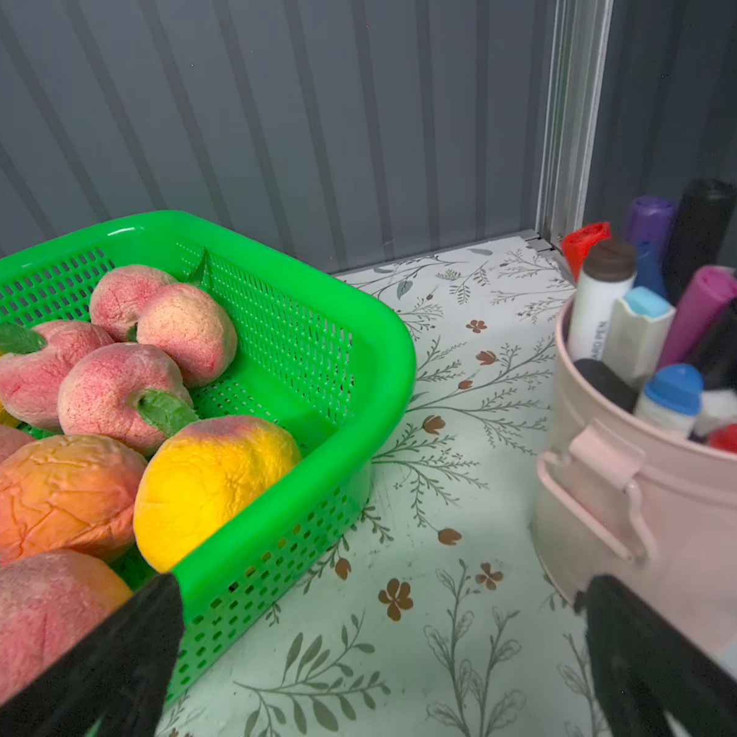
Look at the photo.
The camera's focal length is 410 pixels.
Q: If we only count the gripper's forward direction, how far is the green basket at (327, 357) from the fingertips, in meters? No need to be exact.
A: I'd say 0.16m.
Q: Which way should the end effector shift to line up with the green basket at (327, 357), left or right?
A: left
